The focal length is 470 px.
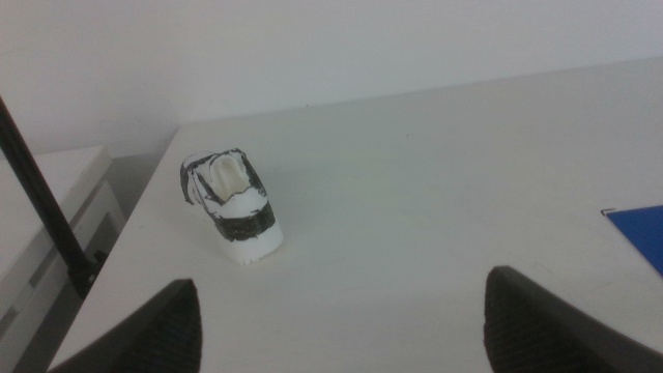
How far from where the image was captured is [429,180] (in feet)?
1.40

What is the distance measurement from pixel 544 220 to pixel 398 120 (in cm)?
23.7

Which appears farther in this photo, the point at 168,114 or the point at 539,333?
the point at 168,114

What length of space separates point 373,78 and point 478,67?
0.13m

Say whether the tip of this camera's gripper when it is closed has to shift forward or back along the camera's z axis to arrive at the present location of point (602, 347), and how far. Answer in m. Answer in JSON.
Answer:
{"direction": "back", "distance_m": 0.040}

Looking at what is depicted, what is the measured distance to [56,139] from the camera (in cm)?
65.3

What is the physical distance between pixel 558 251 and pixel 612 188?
0.309ft

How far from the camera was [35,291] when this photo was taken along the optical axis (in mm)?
428

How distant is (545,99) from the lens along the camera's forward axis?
53.4 cm

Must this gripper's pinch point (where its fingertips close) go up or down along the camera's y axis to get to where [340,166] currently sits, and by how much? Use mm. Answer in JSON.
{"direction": "up", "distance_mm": 52}

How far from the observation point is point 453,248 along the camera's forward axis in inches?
13.53

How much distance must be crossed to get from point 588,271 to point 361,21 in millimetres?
392

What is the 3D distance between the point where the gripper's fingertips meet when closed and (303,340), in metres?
0.19

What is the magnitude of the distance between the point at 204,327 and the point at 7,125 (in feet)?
0.82

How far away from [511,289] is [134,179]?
675mm

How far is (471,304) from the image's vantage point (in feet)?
0.97

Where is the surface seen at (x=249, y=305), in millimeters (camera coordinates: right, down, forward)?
(-61, 81, 326)

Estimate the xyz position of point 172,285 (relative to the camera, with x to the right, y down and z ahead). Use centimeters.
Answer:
(-3.8, 2.2, 10.9)

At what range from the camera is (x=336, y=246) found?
367 mm

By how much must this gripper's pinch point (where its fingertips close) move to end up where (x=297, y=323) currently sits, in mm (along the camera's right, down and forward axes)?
(-29, 59, 185)

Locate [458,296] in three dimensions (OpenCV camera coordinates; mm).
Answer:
(79, 70, 303)

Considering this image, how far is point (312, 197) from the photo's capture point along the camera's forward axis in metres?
0.43

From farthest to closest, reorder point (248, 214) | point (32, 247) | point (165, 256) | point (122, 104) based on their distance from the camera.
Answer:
point (122, 104)
point (32, 247)
point (165, 256)
point (248, 214)

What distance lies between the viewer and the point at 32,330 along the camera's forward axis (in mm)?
417

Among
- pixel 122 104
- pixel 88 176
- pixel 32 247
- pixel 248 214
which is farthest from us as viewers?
pixel 122 104

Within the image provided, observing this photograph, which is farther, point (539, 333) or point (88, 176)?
point (88, 176)
